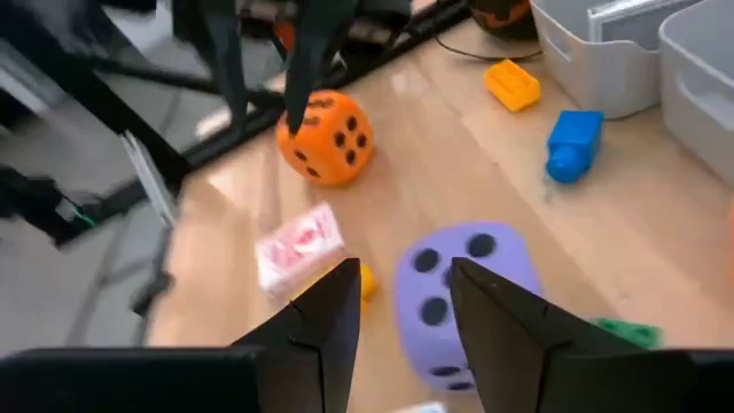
measured fingertip distance to the red-and-white playing-card box at 296,252: 27 cm
the green block at 643,334 L/R of the gripper: right
the blue block at 575,138 lateral side relative to the gripper: right
the green block at 643,334 height off gripper centerline, wrist view: down 8 cm
depth reading for the yellow block at 510,84: 38 cm
lateral correction for the yellow block at 510,84: right
depth reading for the green block at 643,334: 20 cm
the blue block at 575,138 forward offset from the fingertips along the tool axis: 20 cm
